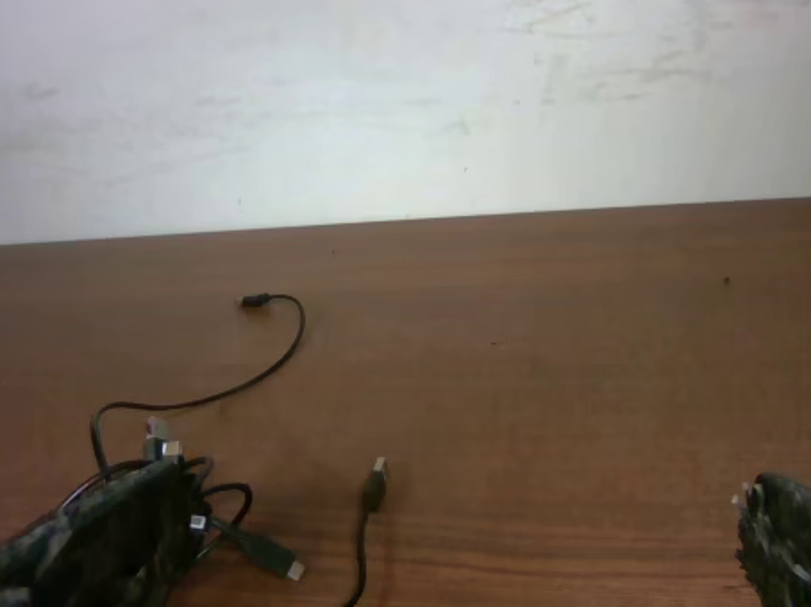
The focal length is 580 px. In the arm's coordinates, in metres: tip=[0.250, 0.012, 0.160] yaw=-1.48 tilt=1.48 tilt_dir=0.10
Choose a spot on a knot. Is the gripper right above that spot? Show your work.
Knot: at (213, 493)
Spot straight below the gripper: below the picture
Gap right in the picture ≈ -0.172 m
Gap up in the picture ≈ 0.164 m
Picture right, in the arm's axes = (cos(yaw), sin(yaw)) = (cos(-1.48), sin(-1.48)) = (0.091, -0.996)
Picture up, in the arm's axes = (-sin(yaw), cos(yaw)) = (0.996, 0.091)
Move = gap right × picture right + gap up × picture up = -0.172 × (0.091, -0.996) + 0.164 × (0.996, 0.091) = (0.148, 0.186) m
New position = tip + move = (0.250, 0.012) + (0.148, 0.186) = (0.398, 0.198) m
Length of the move = √(0.148² + 0.186²) = 0.238 m
Lined up (within 0.02 m)? 0.238 ≥ 0.02, so no
